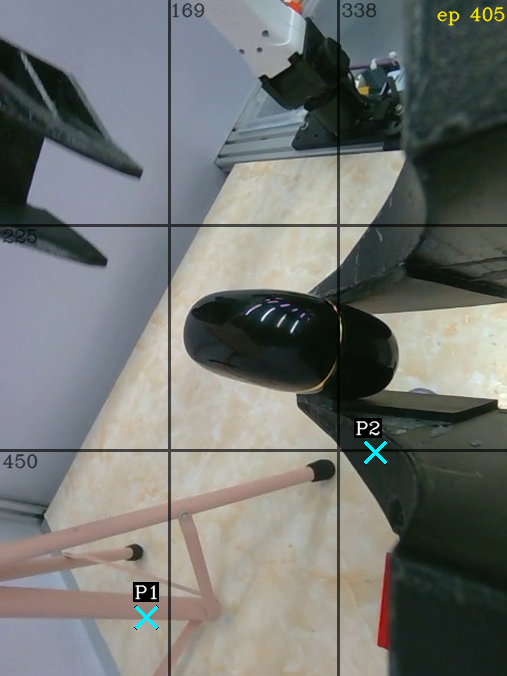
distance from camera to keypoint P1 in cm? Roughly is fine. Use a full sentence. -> The distance between the lens and keypoint P1 is 38 centimetres.
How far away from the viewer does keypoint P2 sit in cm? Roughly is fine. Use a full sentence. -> In this image, the depth of keypoint P2 is roughly 8 centimetres.
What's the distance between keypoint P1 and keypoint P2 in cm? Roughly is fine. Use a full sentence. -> A straight line from keypoint P1 to keypoint P2 would be 38 centimetres long.
